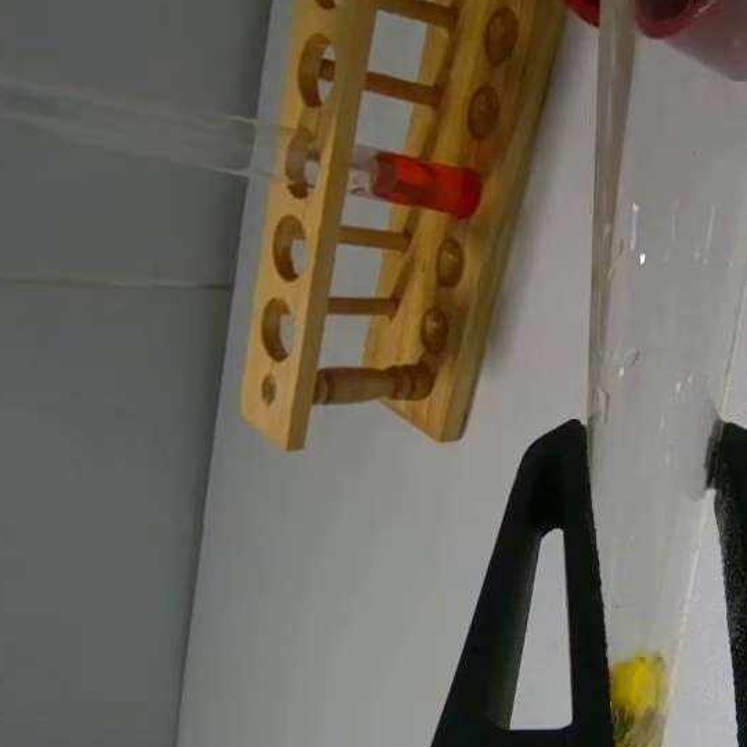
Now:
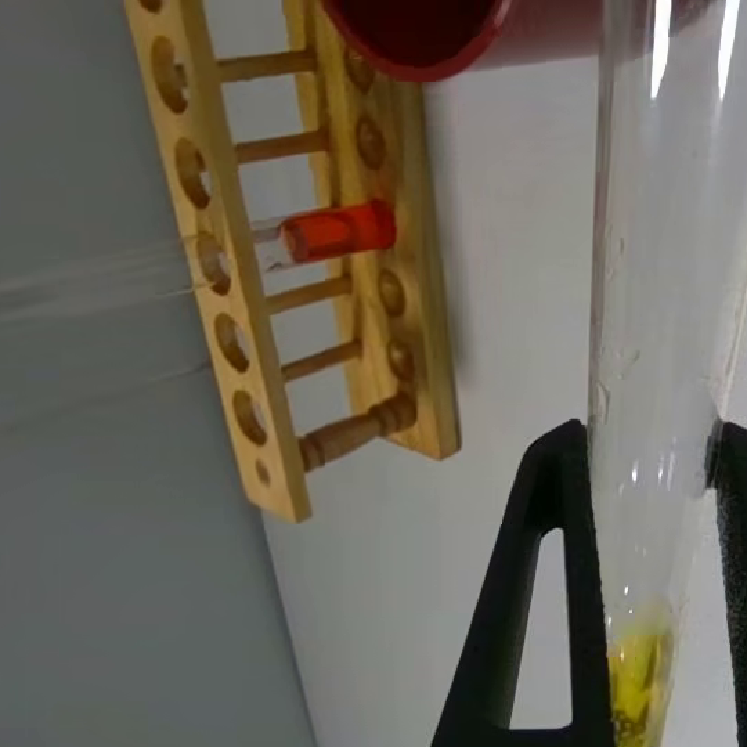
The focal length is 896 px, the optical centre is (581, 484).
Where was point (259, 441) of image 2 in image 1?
[277, 357]
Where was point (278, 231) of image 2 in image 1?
[370, 160]
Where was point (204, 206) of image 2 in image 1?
[313, 106]
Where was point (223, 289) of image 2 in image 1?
[301, 193]
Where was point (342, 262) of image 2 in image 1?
[409, 216]
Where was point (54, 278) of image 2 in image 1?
[100, 149]
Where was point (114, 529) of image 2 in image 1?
[61, 418]
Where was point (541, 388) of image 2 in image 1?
[570, 396]
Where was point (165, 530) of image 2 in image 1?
[112, 438]
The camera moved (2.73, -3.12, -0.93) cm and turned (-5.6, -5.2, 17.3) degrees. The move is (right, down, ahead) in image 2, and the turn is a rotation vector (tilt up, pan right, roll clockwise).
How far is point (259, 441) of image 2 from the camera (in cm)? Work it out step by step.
Same point in image 1: (277, 357)
Lens distortion: small
With the camera's turn undone = (277, 357) rotated by (5.6, 5.2, -17.3) degrees = (324, 356)
Disparity in y = 356 - 441 = -85 px
Pixels from centre = 356 - 484 = -128 px
Depth = (focal length × move down - pixels from centre × move ahead) / disparity = (896 × (-3.12) - (-128) × (-0.93)) / (-85) = (-2795.52 - 119.04) / (-85) = -2914.56 / (-85) = 34.3 cm
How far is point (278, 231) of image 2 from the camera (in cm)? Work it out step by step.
Same point in image 1: (370, 160)
Lens distortion: small
With the camera's turn undone = (370, 160) rotated by (5.6, 5.2, -17.3) degrees = (346, 135)
Disparity in y = 135 - 231 = -96 px
Pixels from centre = 135 - 484 = -349 px
Depth = (focal length × move down - pixels from centre × move ahead) / disparity = (896 × (-3.12) - (-349) × (-0.93)) / (-96) = (-2795.52 - 324.57) / (-96) = -3120.09 / (-96) = 32.5 cm
